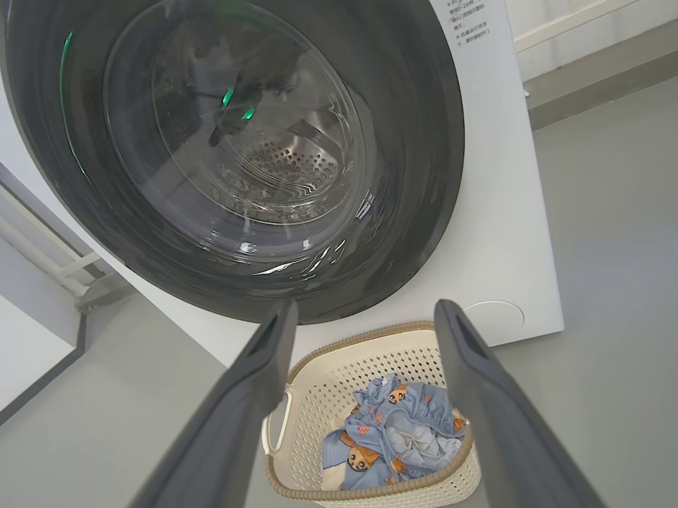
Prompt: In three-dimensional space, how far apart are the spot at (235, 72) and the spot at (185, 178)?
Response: 164 millimeters

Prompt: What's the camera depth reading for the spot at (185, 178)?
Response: 475 millimeters

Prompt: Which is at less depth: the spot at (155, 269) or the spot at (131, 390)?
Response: the spot at (155, 269)

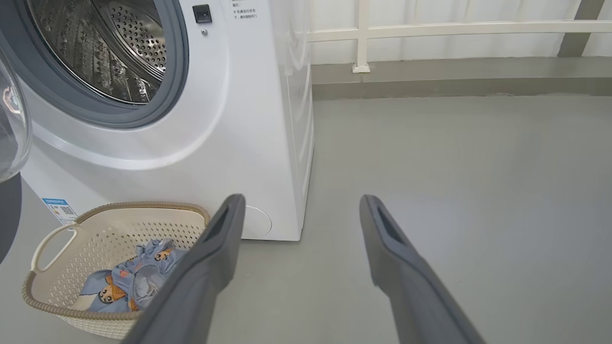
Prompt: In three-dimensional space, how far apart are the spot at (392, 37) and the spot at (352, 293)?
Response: 964 millimeters

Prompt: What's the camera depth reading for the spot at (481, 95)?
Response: 1108 millimeters

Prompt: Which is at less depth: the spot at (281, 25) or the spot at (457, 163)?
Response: the spot at (281, 25)

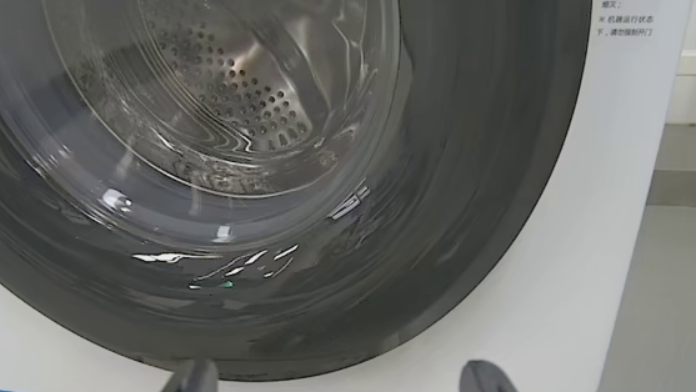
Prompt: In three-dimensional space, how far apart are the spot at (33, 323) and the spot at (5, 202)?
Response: 144 millimeters

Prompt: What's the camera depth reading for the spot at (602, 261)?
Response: 404 millimeters

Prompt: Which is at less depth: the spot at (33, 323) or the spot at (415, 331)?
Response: the spot at (415, 331)

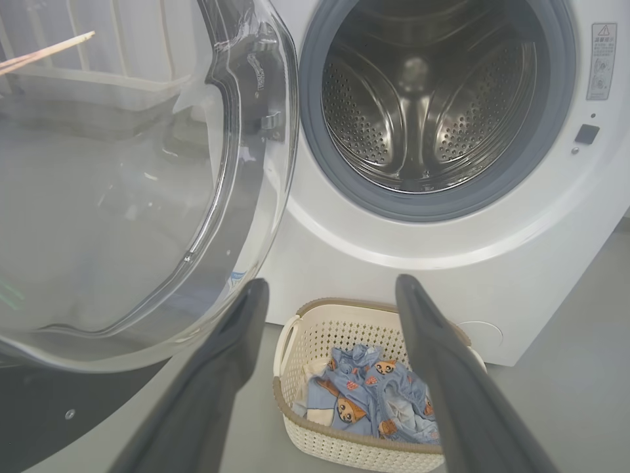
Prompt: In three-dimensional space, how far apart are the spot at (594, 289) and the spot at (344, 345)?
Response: 756 millimeters

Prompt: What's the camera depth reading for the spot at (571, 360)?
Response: 638 millimeters

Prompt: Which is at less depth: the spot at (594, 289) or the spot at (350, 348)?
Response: the spot at (350, 348)

